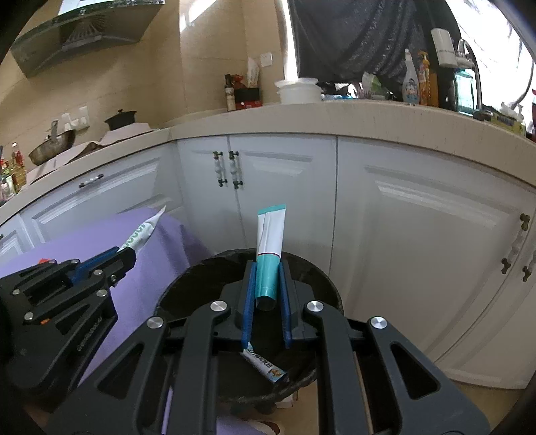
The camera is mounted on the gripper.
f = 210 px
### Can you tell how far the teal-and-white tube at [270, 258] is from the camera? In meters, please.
0.122 meters

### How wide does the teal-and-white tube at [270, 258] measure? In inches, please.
0.6 inches

